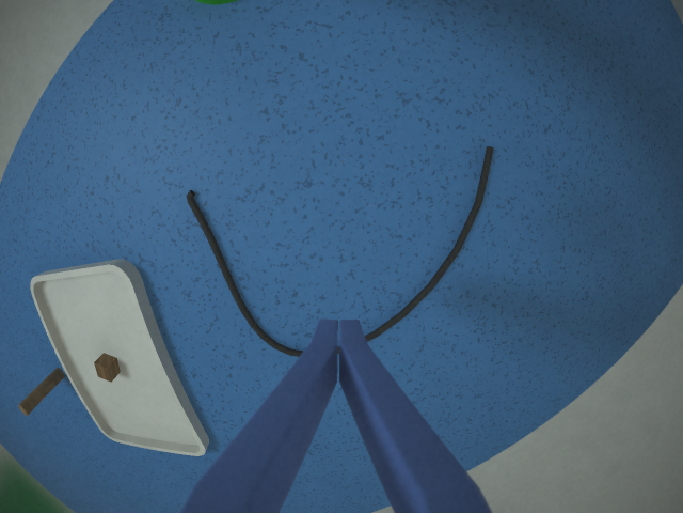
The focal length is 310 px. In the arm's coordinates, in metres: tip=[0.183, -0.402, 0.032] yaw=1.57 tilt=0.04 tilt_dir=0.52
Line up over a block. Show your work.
Block: pixel (107, 367)
Where the gripper would land: (336, 261)
Error right in the picture: about -0.239 m
Error up in the picture: about -0.111 m
Picture right, in the arm's axes = (cos(yaw), sin(yaw)) = (cos(1.57), sin(1.57)) = (0.001, 1.000)
Picture up, in the arm's axes = (-sin(yaw), cos(yaw)) = (-1.000, 0.001)
Move = error right * picture right + error up * picture up = -0.239 * (0.001, 1.000) + (-0.111) * (-1.000, 0.001) = (0.111, -0.239) m
Goal = tip + move = (0.183, -0.402) + (0.111, -0.239) = (0.294, -0.641) m
Length of the move = sqrt(0.111^2 + (-0.239)^2) = 0.264 m
Lined up already (within 0.02 m)? 0.264 >= 0.02, so no
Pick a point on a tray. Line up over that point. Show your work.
Tray: pixel (115, 331)
Where the gripper would land: (336, 261)
Error right in the picture: about -0.226 m
Error up in the picture: about -0.077 m
Picture right, in the arm's axes = (cos(yaw), sin(yaw)) = (cos(1.57), sin(1.57)) = (0.001, 1.000)
Picture up, in the arm's axes = (-sin(yaw), cos(yaw)) = (-1.000, 0.001)
Move = error right * picture right + error up * picture up = -0.226 * (0.001, 1.000) + (-0.077) * (-1.000, 0.001) = (0.077, -0.226) m
Goal = tip + move = (0.183, -0.402) + (0.077, -0.226) = (0.260, -0.628) m
Length of the move = sqrt(0.077^2 + (-0.226)^2) = 0.239 m
Lined up already (within 0.02 m)? 0.239 >= 0.02, so no
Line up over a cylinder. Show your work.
Cylinder: pixel (41, 391)
Where the gripper would land: (336, 261)
Error right in the picture: about -0.370 m
Error up in the picture: about -0.159 m
Picture right, in the arm's axes = (cos(yaw), sin(yaw)) = (cos(1.57), sin(1.57)) = (0.001, 1.000)
Picture up, in the arm's axes = (-sin(yaw), cos(yaw)) = (-1.000, 0.001)
Move = error right * picture right + error up * picture up = -0.370 * (0.001, 1.000) + (-0.159) * (-1.000, 0.001) = (0.159, -0.370) m
Goal = tip + move = (0.183, -0.402) + (0.159, -0.370) = (0.342, -0.772) m
Length of the move = sqrt(0.159^2 + (-0.370)^2) = 0.403 m
Lined up already (within 0.02 m)? 0.403 >= 0.02, so no
